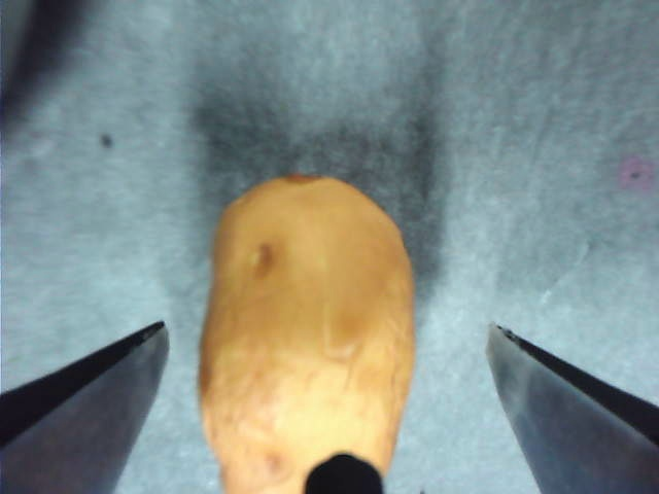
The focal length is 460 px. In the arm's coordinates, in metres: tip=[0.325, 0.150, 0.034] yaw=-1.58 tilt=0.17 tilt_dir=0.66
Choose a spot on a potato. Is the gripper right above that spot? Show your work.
Potato: pixel (306, 329)
Where the gripper would land: (337, 335)
Error right in the picture ≈ -0.004 m
Error up in the picture ≈ 0.015 m
Picture right, in the arm's axes = (cos(yaw), sin(yaw)) = (cos(-1.58), sin(-1.58)) = (-0.009, -1.000)
Picture up, in the arm's axes = (-sin(yaw), cos(yaw)) = (1.000, -0.009)
Move = error right * picture right + error up * picture up = -0.004 * (-0.009, -1.000) + 0.015 * (1.000, -0.009) = (0.015, 0.004) m
Target = tip + move = (0.325, 0.150) + (0.015, 0.004) = (0.340, 0.154) m
Length of the move = sqrt(0.015^2 + 0.004^2) = 0.016 m
Lined up (within 0.02 m)? 0.016 < 0.02, so yes
